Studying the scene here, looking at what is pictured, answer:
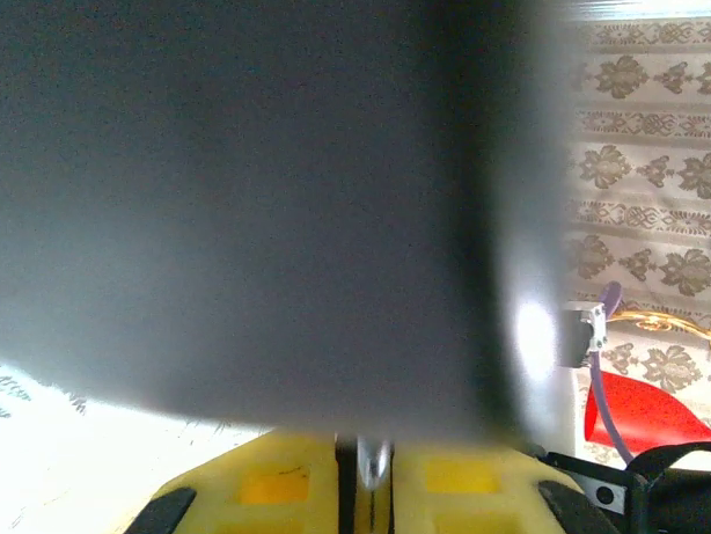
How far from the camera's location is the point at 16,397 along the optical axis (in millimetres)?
100

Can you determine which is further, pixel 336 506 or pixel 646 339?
pixel 646 339

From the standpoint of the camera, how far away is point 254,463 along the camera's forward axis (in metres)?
0.071

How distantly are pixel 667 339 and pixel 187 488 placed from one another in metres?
0.738

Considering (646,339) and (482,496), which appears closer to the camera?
(482,496)

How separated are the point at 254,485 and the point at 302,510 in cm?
1.3

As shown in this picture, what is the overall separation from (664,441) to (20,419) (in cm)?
56.5

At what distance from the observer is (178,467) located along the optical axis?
15.3 cm

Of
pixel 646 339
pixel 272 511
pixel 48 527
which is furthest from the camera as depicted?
pixel 646 339

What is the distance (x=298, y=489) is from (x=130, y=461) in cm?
9.3

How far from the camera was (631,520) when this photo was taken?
0.157 meters

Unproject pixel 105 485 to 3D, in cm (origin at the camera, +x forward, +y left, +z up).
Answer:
(12.6, 7.0, -6.2)

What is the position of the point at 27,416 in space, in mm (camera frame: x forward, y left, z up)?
(102, 75, -34)

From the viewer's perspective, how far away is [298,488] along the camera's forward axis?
0.066m

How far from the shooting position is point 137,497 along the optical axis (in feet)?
0.454

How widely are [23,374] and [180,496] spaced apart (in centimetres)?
6.4

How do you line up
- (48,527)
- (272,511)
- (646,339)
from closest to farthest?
(272,511) < (48,527) < (646,339)

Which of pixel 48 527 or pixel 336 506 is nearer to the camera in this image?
pixel 336 506

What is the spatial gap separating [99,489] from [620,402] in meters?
0.522

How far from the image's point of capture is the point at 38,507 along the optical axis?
10.9cm

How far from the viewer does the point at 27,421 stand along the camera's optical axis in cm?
10.3

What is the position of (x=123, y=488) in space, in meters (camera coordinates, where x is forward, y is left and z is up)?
(0.132, 0.069, -0.065)

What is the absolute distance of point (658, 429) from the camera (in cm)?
47.3
